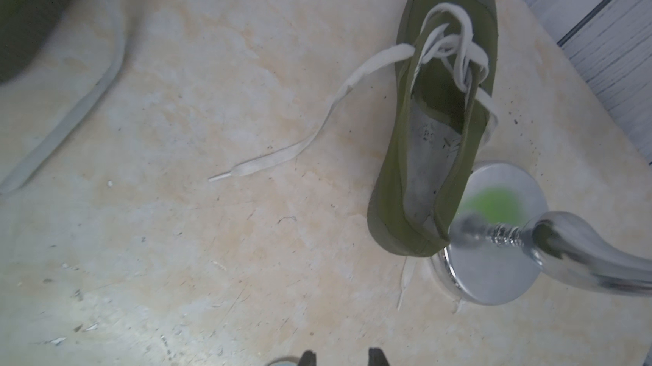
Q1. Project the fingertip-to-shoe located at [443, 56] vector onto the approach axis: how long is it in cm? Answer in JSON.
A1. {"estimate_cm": 15.0}

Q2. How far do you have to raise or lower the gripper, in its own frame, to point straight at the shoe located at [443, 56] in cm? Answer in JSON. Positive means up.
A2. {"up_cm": 9.7}

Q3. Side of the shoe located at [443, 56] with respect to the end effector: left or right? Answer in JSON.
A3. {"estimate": "right"}

